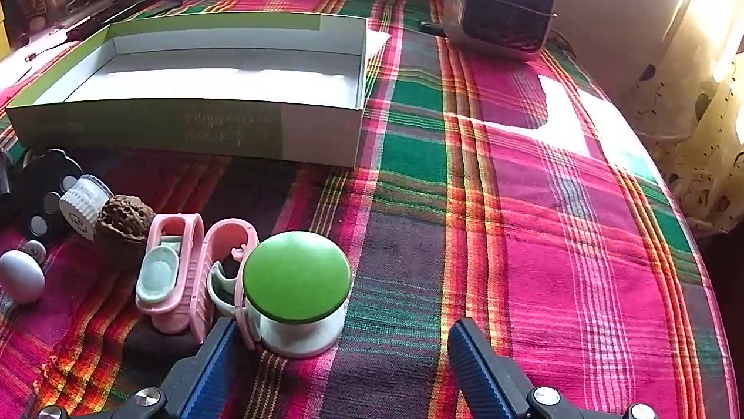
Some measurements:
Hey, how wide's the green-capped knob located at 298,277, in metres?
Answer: Roughly 0.033 metres
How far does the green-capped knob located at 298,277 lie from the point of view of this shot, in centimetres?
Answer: Roughly 10.9 centimetres
